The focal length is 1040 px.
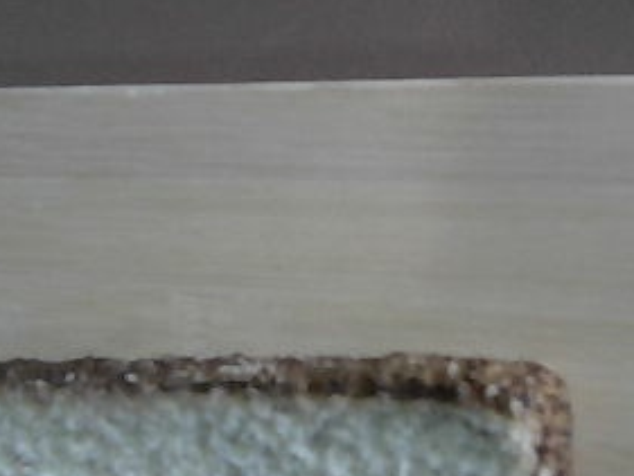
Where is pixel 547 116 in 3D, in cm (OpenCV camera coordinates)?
(3.5, -1.9, 15.6)

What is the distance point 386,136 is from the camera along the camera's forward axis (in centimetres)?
16.6

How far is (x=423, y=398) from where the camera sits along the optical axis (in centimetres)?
14.4

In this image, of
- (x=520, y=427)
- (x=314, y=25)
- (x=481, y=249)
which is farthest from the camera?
(x=314, y=25)

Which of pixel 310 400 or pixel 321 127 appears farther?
pixel 321 127

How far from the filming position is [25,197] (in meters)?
0.193

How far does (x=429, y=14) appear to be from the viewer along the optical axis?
17.8 centimetres

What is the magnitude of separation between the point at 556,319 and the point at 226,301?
0.184 ft

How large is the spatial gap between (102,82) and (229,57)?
0.027 meters

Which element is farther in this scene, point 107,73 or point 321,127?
point 107,73

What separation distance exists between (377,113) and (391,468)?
56mm

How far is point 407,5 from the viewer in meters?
0.179

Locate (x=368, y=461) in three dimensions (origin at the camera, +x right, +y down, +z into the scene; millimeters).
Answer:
(7, 31, 147)

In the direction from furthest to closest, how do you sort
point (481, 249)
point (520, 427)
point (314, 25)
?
point (314, 25) > point (481, 249) > point (520, 427)

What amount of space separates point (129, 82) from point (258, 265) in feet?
0.164

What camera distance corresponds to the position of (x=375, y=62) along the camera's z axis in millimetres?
182

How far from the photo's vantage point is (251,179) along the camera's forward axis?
0.577ft

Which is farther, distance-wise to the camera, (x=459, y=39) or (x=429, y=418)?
(x=459, y=39)

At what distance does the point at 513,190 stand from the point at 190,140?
0.057 metres

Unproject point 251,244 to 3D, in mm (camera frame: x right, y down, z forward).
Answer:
(-11, 1, 176)

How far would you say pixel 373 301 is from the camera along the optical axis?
0.551 feet

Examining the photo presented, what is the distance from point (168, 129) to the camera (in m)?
0.182

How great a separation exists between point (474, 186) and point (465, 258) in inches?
0.45
